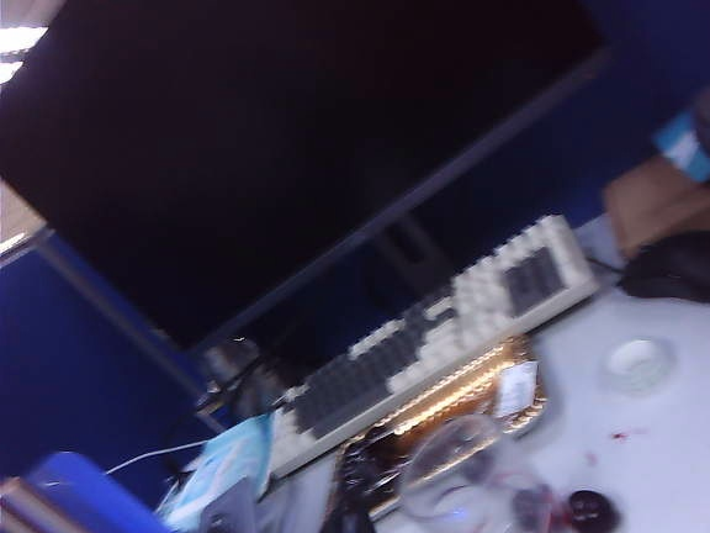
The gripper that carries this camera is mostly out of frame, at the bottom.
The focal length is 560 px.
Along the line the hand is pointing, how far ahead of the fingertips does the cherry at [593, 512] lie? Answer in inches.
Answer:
Looks like 6.2 inches.
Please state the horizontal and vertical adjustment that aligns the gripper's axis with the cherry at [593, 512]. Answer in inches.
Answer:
Move the gripper 4.7 inches to the right and 8.0 inches down.
